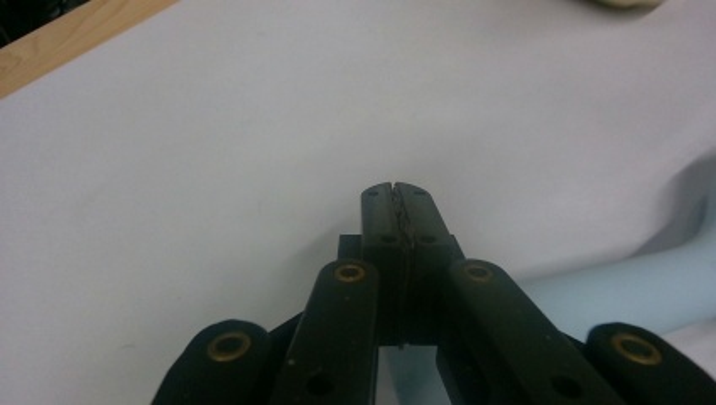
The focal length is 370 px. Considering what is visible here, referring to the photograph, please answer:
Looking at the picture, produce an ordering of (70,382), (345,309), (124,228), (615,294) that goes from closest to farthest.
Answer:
(345,309) < (615,294) < (70,382) < (124,228)

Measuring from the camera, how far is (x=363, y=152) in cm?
15.7

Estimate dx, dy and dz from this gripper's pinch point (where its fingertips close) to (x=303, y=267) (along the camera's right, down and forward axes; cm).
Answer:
(-3.0, 1.7, 2.5)

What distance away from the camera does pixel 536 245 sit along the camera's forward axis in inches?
5.08

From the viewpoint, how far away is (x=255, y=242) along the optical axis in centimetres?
14.6

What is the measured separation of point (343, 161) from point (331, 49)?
6.8 cm

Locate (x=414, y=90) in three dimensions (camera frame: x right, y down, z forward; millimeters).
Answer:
(26, -51, 167)

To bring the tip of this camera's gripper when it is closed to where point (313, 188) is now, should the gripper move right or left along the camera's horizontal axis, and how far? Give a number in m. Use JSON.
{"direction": "left", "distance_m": 0.028}

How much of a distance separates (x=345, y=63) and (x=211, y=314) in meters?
0.129

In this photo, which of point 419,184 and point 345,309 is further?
point 419,184

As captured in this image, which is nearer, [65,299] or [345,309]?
[345,309]

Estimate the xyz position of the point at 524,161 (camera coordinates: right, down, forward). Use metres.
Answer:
(0.065, -0.016, 0.144)

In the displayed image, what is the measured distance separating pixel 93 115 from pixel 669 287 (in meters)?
0.249

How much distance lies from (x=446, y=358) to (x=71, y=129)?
21.7cm

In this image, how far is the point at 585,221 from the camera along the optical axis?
0.426 feet

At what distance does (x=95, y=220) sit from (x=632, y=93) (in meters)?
0.237

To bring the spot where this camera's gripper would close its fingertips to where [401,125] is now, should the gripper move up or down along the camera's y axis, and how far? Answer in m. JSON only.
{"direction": "up", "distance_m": 0.041}

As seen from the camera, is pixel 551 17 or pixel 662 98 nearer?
pixel 662 98

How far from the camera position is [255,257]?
0.143 m

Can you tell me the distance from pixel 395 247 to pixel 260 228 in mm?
84

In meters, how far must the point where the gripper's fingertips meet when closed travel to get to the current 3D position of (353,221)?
0.032

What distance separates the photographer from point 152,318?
13.9 centimetres

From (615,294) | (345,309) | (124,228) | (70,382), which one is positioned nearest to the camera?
(345,309)

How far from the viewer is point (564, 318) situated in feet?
0.300

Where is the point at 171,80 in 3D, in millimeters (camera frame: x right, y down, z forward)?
(-100, -66, 195)

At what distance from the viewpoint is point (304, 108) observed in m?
0.172

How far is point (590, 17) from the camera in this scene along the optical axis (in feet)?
0.558
